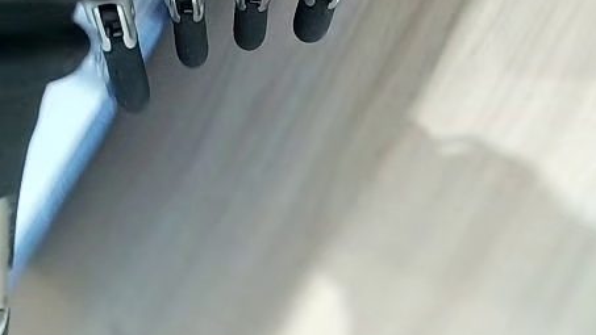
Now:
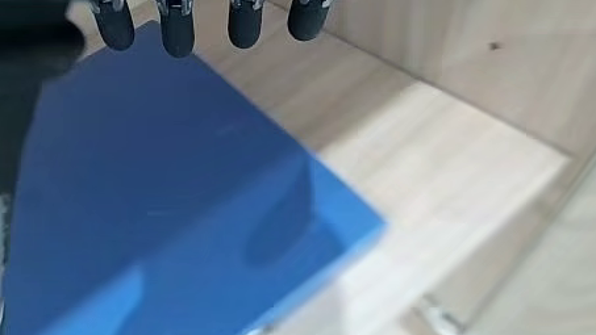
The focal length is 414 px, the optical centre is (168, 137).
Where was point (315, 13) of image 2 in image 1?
on the gripper
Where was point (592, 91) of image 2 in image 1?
out of view
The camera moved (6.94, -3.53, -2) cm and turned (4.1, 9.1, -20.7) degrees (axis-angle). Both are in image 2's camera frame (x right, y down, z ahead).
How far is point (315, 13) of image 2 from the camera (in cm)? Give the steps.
Same point in image 1: it moves with the camera, so can't triangulate
Depth by eye ≈ 14.9 cm
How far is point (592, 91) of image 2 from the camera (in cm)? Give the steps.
Same point in image 1: out of view, so can't triangulate
Depth by eye ≈ 20.0 cm
